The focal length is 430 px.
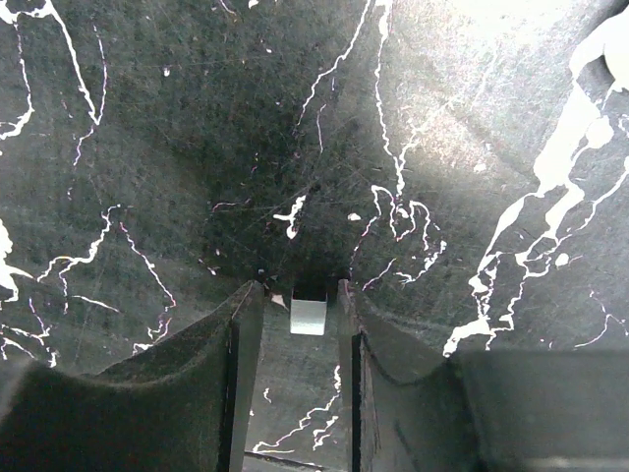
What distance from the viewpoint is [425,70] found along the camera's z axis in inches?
4.41

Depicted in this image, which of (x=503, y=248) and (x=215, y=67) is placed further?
(x=503, y=248)

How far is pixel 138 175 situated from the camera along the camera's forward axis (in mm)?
131

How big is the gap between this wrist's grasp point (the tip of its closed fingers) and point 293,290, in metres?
0.003

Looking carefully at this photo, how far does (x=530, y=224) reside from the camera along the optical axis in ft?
0.44

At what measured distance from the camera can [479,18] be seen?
0.345 feet

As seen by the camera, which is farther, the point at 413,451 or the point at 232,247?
the point at 232,247

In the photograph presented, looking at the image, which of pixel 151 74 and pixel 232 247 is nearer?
pixel 151 74

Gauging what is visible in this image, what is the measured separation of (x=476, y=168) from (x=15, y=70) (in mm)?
132

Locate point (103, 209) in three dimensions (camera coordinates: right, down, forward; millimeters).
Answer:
(-68, -8, 138)

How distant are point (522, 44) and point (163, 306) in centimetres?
14.1

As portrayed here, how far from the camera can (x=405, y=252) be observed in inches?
5.59

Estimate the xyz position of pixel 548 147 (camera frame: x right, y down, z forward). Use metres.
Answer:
(0.068, -0.026, 0.121)

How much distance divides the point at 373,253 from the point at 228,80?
0.07 meters

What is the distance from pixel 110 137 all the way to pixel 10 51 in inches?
1.23

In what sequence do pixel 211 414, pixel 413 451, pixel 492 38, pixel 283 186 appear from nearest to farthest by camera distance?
pixel 413 451, pixel 211 414, pixel 492 38, pixel 283 186

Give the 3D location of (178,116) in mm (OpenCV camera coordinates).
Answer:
(-38, -34, 121)

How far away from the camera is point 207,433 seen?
8.0 centimetres

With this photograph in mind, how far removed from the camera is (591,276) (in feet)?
0.47

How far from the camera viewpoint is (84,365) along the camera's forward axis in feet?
0.58

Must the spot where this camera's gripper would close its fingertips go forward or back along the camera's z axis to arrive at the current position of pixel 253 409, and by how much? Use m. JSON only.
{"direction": "forward", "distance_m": 0.039}

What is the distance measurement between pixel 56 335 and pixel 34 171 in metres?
0.07

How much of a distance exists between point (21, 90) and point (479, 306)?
159mm

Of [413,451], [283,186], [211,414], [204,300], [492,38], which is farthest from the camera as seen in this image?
[204,300]

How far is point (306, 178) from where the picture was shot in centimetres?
13.0

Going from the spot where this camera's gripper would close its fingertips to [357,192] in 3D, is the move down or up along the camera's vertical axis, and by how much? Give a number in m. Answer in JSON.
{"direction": "up", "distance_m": 0.033}

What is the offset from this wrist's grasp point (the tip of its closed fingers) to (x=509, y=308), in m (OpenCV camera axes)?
(0.077, 0.007, 0.004)
